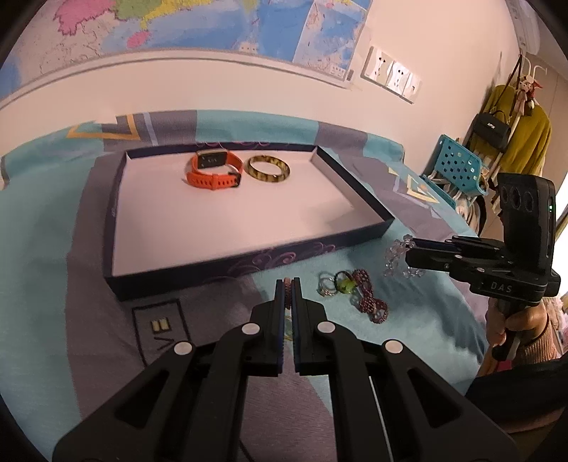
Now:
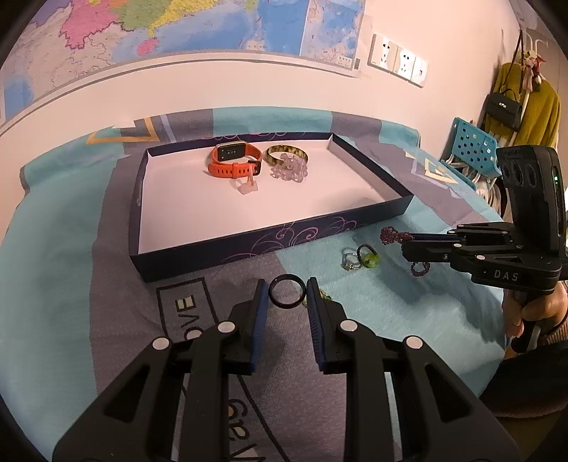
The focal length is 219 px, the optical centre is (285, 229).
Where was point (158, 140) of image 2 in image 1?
[139, 139]
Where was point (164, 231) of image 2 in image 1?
[139, 245]
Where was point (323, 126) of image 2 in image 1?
[307, 137]
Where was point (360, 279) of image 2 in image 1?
[335, 305]
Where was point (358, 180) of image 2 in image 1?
[339, 196]
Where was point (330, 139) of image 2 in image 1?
[314, 151]
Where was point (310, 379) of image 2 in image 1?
[283, 403]
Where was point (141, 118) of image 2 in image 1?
[124, 114]
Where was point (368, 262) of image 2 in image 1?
[344, 288]
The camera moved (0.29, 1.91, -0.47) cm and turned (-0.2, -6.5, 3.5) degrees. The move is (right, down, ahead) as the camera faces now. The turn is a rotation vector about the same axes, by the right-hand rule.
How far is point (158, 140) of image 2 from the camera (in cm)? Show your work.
Match in image 1: (139, 139)
Lens distortion: too large to triangulate
Estimated depth ≈ 31.1 cm
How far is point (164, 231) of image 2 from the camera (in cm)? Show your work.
Match in image 1: (139, 245)
Lens distortion: too large to triangulate
Estimated depth ≈ 17.7 cm
